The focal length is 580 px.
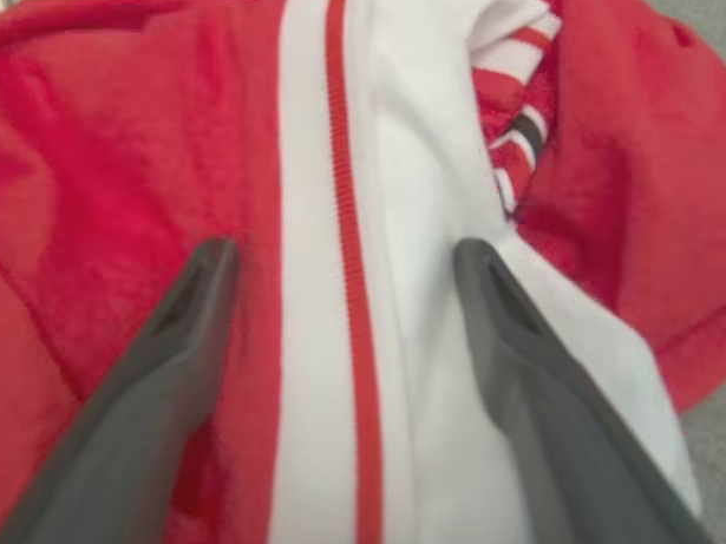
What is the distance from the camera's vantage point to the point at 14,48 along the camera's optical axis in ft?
0.453

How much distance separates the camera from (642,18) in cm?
14.4

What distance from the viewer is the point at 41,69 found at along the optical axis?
0.438 ft

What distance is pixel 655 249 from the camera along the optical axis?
11.6 centimetres

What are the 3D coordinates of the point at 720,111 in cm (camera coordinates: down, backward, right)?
(-3.8, -13.3, 8.6)

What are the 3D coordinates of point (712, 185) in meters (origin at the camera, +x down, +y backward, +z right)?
(-0.018, -0.120, 0.074)

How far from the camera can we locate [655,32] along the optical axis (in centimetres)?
14.1

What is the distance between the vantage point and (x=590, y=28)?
138 mm

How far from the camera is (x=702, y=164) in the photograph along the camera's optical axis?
0.122 metres

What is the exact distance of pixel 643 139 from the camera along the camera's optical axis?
0.397 ft

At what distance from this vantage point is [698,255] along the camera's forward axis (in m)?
0.117
